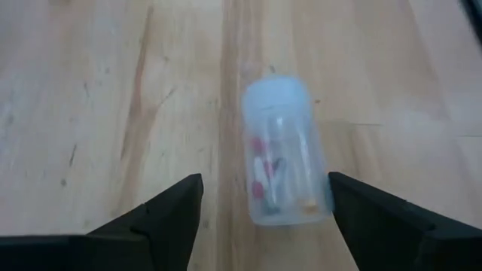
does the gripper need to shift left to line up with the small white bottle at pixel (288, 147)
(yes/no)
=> no
